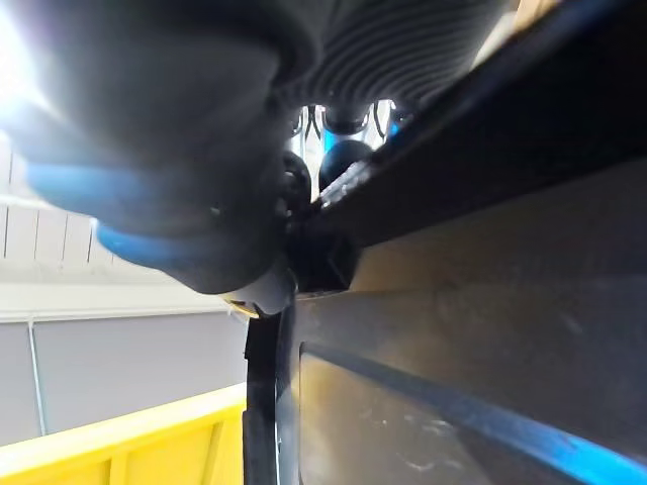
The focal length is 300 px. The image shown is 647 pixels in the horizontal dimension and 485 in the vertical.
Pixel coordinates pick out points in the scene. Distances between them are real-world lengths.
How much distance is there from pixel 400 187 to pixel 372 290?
33 millimetres

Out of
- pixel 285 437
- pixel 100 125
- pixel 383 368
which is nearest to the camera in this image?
pixel 100 125

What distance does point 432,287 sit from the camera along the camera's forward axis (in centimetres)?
6.8

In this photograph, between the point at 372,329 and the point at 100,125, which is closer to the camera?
the point at 100,125

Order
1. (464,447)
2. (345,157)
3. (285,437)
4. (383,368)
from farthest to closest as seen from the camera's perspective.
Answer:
1. (285,437)
2. (345,157)
3. (383,368)
4. (464,447)

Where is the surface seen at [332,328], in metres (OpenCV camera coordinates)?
(0.006, 0.026, 0.108)

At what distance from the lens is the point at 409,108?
0.248ft

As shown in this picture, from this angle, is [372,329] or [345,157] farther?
[345,157]

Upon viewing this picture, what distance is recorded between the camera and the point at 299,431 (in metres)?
0.14

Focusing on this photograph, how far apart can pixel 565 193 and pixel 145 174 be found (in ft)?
0.22

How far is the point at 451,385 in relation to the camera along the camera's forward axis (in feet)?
0.23

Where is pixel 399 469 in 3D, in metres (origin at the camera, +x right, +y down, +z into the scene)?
(0.023, 0.059, 0.084)

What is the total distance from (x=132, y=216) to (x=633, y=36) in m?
0.08

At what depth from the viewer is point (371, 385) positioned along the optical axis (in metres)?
0.09

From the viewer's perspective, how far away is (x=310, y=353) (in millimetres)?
122

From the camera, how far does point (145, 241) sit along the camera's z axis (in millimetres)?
65

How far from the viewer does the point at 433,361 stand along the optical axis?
0.07 m

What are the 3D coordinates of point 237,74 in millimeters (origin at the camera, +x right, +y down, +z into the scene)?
(-12, -27, 45)

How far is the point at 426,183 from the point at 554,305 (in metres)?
0.03

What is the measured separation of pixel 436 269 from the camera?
0.215 ft

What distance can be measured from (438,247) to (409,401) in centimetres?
4.4

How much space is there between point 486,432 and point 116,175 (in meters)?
0.08
